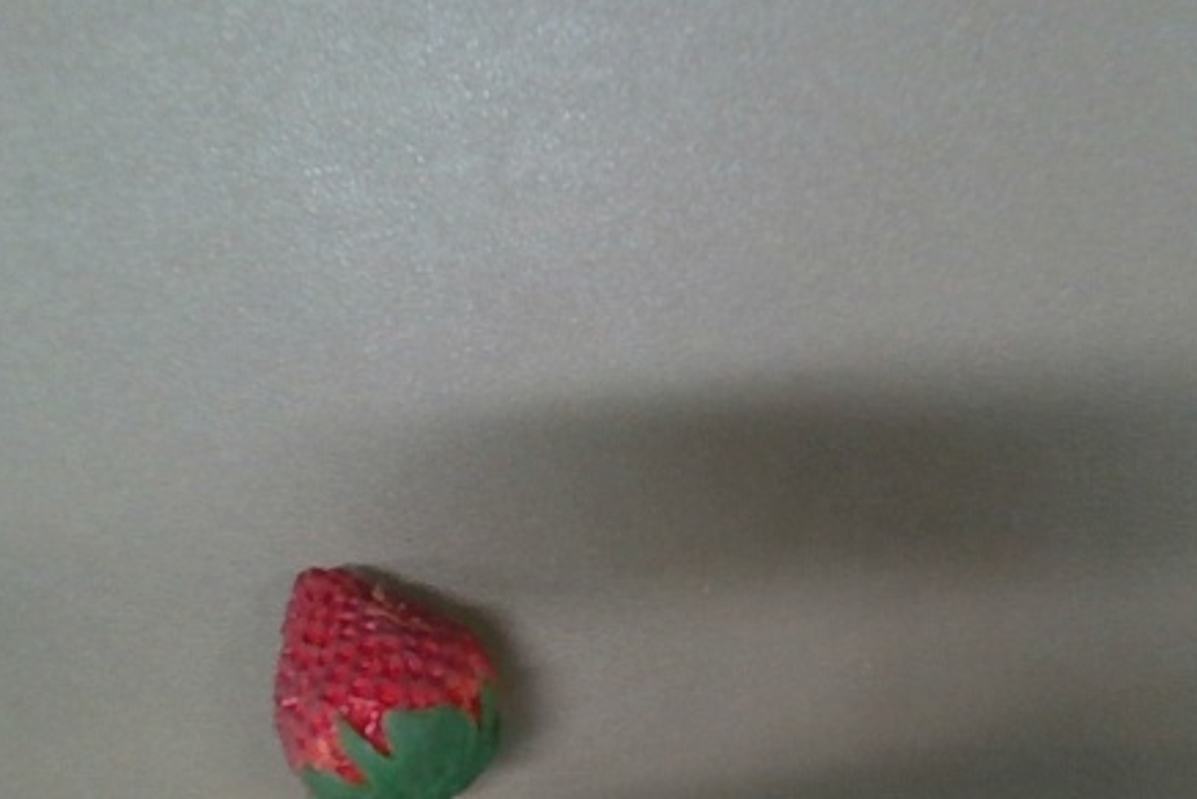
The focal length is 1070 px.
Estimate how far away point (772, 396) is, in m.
0.155
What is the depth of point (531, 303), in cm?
15.5
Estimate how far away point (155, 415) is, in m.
0.162
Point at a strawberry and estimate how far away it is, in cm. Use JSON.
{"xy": [385, 712], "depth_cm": 14.4}
